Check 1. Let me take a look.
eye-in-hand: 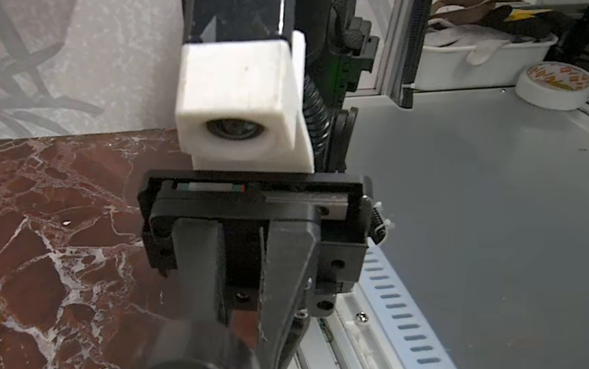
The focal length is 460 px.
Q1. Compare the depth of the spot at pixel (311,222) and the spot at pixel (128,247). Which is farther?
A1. the spot at pixel (128,247)

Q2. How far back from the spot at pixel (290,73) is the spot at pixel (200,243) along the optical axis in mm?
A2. The spot at pixel (200,243) is 43 mm farther back.

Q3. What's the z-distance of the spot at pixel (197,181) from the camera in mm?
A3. It's 204 mm away.

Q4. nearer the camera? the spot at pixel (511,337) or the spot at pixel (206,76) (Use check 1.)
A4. That would be the spot at pixel (206,76).

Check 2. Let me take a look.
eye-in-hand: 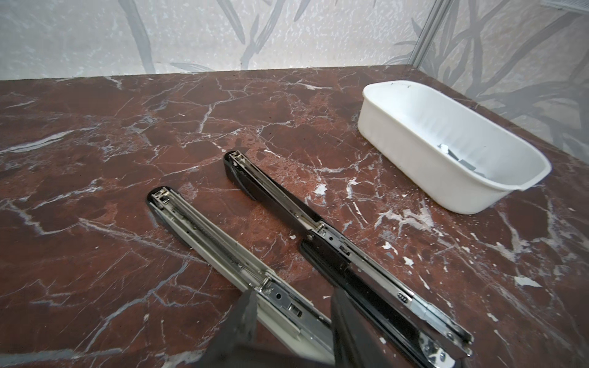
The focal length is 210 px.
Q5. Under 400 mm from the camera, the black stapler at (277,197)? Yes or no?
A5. yes

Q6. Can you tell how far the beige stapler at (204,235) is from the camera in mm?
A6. The beige stapler at (204,235) sits about 185 mm away.

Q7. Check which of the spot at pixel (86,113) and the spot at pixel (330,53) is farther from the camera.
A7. It would be the spot at pixel (330,53).

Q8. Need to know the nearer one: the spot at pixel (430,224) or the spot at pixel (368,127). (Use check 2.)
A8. The spot at pixel (430,224) is closer to the camera.

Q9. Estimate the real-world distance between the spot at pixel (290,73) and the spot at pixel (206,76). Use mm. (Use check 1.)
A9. About 24 mm.

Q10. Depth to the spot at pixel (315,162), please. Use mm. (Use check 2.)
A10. Roughly 309 mm.

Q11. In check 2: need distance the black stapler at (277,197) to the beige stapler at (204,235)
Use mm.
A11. Somewhere around 78 mm.

